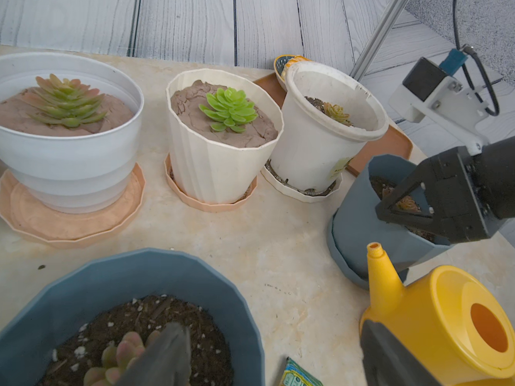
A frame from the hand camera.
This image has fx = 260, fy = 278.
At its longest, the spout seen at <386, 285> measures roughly 7 centimeters.
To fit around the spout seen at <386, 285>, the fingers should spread 3 centimeters.
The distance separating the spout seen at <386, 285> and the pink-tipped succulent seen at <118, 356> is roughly 25 centimeters.
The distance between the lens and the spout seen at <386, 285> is 27 centimeters.
